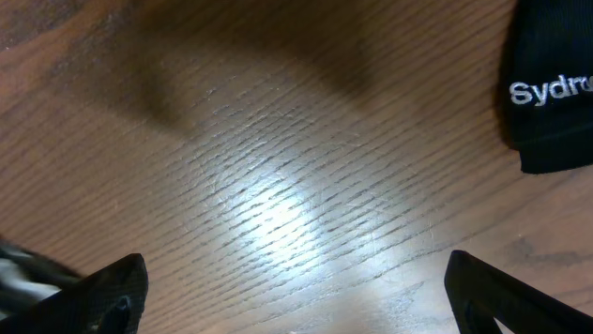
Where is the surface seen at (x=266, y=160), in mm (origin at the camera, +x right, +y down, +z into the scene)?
(-13, -3, 137)

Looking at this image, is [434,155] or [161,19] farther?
[434,155]

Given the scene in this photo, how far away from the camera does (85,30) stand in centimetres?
11.4

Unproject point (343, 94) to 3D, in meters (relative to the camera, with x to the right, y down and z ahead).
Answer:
(0.020, -0.030, 0.126)

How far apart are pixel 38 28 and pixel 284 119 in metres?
0.10

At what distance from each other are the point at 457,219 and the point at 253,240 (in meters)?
0.10

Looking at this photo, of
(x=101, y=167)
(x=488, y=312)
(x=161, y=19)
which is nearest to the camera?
(x=488, y=312)

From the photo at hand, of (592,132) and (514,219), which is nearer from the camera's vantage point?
(592,132)

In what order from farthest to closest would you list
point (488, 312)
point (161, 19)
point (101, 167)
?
point (101, 167) → point (161, 19) → point (488, 312)

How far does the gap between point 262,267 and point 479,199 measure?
0.11 m

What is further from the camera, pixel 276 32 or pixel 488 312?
pixel 276 32

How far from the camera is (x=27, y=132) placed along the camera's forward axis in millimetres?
129

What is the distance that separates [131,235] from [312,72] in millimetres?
118

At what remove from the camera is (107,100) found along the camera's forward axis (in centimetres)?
12.5

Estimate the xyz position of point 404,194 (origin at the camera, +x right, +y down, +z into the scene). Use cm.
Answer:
(5.2, 1.3, 14.5)

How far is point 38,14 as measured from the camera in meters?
0.11

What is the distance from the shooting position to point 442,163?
0.458 feet

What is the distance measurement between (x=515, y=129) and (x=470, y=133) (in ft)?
0.06

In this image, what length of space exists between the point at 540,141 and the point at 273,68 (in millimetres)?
118

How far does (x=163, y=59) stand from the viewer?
0.390 feet

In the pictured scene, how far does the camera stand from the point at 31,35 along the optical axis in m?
0.11

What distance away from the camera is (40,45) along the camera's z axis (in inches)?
4.55

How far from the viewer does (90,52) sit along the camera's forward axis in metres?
0.12
